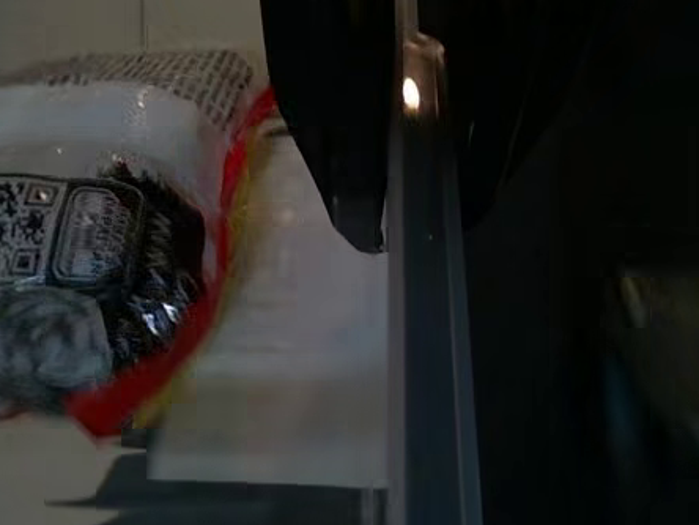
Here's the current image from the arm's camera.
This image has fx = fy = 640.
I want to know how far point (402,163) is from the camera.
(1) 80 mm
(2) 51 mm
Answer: (1) 80 mm
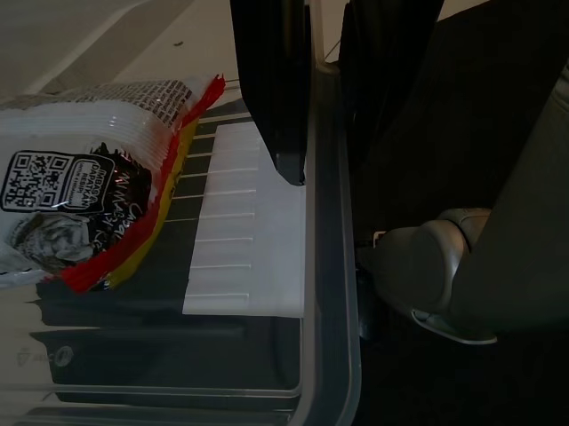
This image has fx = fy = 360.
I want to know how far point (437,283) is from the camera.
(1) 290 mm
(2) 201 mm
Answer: (1) 290 mm
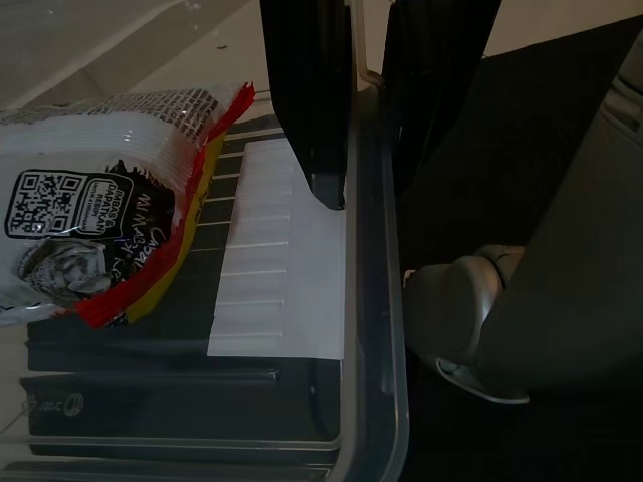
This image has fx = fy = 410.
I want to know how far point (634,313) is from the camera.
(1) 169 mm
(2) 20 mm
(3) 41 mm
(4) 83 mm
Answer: (1) 169 mm
